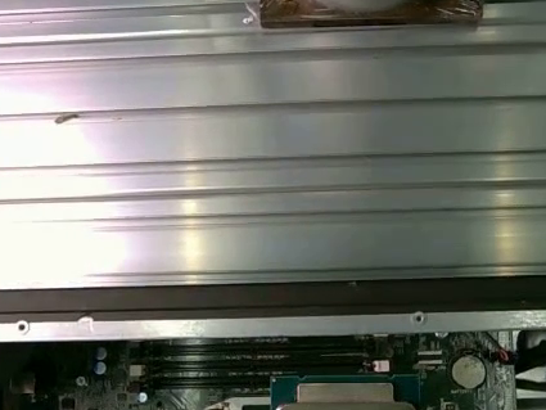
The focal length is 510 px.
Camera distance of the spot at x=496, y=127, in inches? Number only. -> 14.0
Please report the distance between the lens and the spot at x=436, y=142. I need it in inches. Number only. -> 14.1
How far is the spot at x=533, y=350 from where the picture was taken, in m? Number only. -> 0.309
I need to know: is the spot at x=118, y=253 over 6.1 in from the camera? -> yes
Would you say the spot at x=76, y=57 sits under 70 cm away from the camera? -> yes
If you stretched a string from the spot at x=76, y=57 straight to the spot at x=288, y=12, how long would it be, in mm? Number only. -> 161
